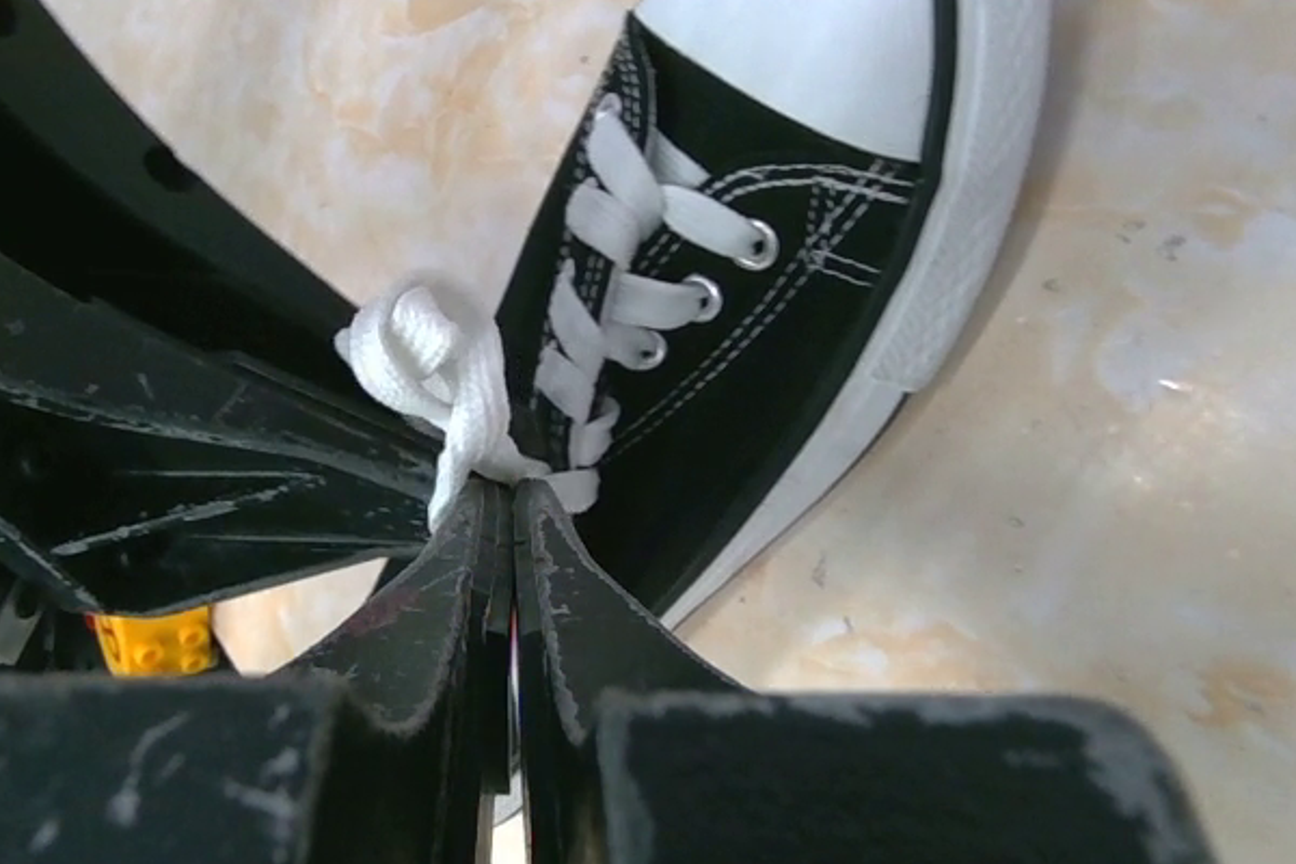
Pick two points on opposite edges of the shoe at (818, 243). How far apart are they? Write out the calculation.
Real size ≈ 8.6 cm
Endpoints: (607, 65), (948, 352)
Size in the image = √((948 − 607)² + (352 − 65)²) = 446 px
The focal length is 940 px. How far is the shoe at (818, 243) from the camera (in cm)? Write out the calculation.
Distance from the camera = focal length × real size ÷ size in the image = 940 × 8.6 ÷ 446 = 18.1 cm
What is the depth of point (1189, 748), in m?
0.151
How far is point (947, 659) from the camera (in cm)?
17.7
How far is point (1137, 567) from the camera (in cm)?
15.7
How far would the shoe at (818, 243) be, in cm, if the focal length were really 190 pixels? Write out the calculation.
Distance from the camera = focal length × real size ÷ size in the image = 190 × 8.6 ÷ 446 = 3.7 cm
